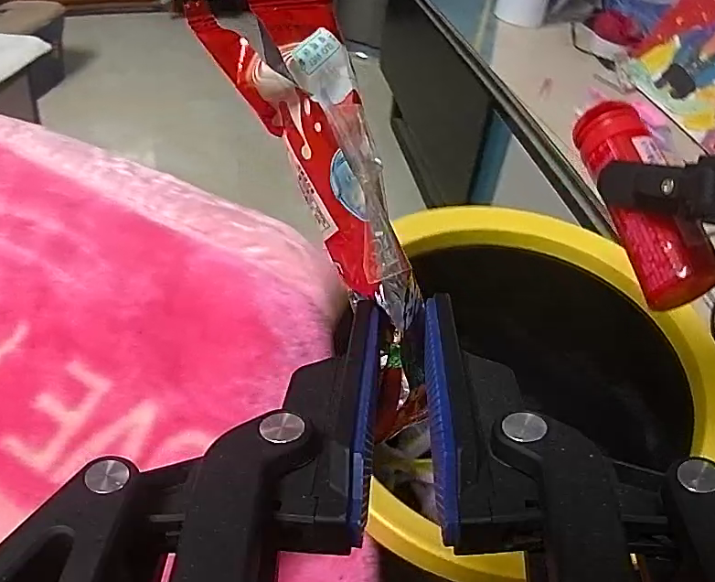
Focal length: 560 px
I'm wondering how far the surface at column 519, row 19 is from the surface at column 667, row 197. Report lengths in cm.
about 95.6 centimeters
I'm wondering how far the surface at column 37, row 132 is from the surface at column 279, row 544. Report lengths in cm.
about 37.1 centimeters
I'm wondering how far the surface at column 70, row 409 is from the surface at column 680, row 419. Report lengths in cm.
about 34.8 centimeters
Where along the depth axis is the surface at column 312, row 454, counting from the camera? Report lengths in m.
about 0.080 meters
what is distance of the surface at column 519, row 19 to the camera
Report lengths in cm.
about 97.5 centimeters
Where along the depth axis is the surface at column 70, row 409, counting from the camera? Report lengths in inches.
about 8.1 inches
